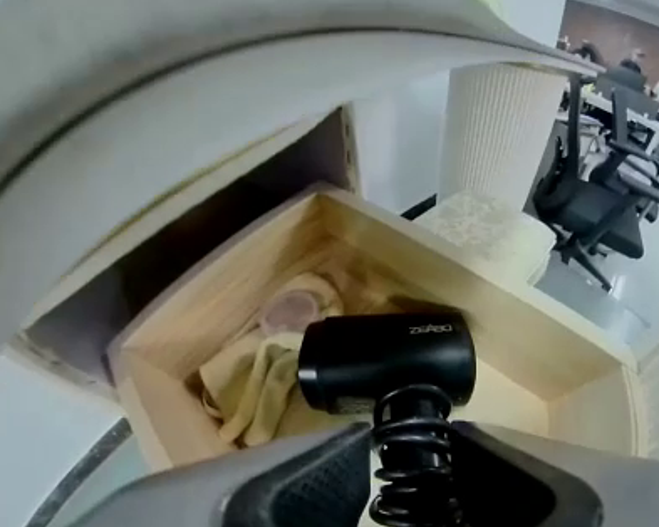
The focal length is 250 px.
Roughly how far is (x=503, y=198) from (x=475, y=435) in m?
0.77

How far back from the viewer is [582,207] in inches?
32.08

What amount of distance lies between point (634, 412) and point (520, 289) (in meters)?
0.11

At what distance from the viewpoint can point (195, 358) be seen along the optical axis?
0.23 m

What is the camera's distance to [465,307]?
173 mm

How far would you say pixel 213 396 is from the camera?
0.21 metres

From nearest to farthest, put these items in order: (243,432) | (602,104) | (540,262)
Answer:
(243,432) < (540,262) < (602,104)

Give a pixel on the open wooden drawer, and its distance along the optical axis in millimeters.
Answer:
[579, 336], 103 millimeters

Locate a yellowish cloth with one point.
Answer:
[257, 375]

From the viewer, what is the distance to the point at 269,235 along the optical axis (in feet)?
0.75

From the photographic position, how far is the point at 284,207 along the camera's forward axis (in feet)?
0.77

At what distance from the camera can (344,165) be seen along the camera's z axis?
8.92 inches

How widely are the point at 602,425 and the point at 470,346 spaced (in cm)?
11.2

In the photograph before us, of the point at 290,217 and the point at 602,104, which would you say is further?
the point at 602,104

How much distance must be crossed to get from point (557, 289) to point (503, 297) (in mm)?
997

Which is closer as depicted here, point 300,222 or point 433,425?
point 433,425

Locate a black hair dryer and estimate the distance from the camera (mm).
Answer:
[386, 361], 151 mm

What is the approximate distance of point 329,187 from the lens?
0.24 m

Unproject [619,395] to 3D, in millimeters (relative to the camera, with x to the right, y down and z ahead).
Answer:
(174, 79, 75)

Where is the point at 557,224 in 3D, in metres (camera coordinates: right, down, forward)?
(1.074, -0.238, 0.907)
